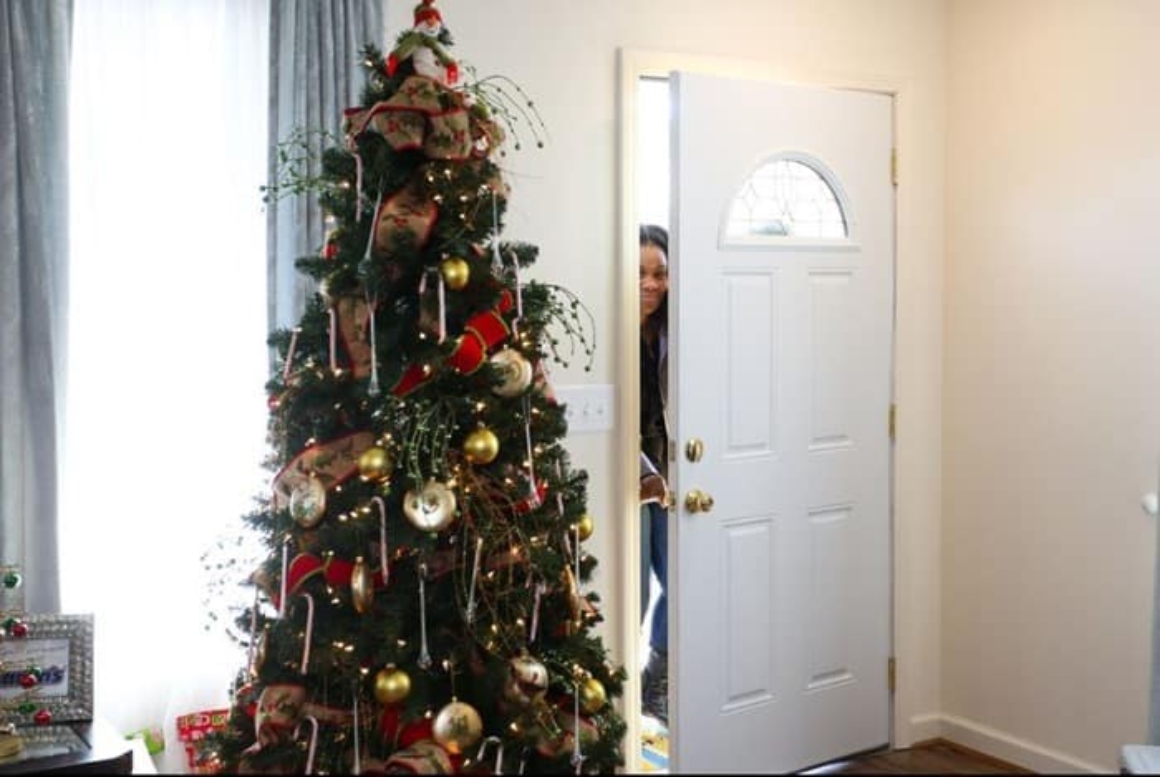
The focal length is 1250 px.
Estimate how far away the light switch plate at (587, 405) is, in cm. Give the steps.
Endpoints: (556, 395), (613, 395)
Actual size ≈ 16.0 cm
Size in pixels = 613 - 556 = 57 px
Distance from the camera = focal length × actual size / size in pixels = 1250 × 16.0 / 57 = 350.9 cm
